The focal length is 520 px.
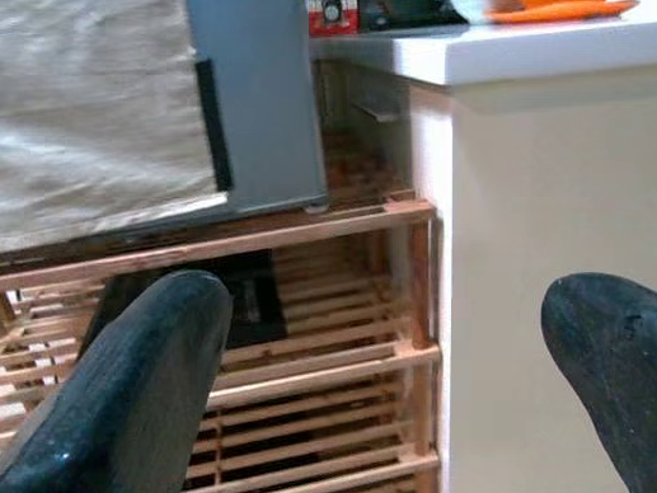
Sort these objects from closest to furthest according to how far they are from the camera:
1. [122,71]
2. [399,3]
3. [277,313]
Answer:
[122,71] < [277,313] < [399,3]

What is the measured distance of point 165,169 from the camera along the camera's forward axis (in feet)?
1.603

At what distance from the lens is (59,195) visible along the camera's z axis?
48.0cm

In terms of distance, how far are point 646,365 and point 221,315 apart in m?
0.072

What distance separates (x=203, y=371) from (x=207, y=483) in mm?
768

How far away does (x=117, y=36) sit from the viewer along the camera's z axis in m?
0.441

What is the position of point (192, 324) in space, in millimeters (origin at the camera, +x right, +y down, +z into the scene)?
(-22, 13, 85)

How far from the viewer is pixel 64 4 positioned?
427 millimetres

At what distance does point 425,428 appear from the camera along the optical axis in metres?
0.714

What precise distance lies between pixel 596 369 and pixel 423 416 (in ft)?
2.166

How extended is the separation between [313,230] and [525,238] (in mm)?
232

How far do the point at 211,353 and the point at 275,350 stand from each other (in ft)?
1.908

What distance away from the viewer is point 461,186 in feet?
1.712

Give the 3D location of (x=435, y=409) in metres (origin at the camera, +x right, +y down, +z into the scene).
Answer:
(0.148, 0.228, 0.706)

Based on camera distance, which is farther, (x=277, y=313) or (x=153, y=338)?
(x=277, y=313)

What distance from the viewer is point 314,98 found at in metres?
0.509

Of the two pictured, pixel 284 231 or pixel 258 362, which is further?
pixel 258 362

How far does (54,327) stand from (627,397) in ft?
3.102

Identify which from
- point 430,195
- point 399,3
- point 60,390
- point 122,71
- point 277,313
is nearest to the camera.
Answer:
point 60,390

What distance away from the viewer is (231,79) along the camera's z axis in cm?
47.4

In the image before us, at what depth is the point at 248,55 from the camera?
470 mm

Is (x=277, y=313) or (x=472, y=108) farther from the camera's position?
(x=277, y=313)

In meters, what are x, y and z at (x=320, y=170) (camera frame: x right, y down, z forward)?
(-0.008, -0.079, 0.542)
